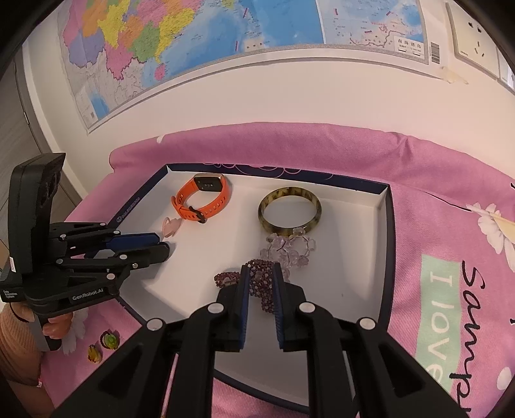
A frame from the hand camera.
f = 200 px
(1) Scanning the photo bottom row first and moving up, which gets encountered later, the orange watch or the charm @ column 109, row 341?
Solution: the orange watch
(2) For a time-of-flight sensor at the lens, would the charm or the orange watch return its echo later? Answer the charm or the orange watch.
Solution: the orange watch
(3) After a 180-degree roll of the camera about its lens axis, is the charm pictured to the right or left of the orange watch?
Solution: right
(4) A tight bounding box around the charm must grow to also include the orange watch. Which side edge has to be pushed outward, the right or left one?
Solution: right
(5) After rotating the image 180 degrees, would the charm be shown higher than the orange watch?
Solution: yes
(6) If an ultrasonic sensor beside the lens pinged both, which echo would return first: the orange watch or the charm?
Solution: the charm
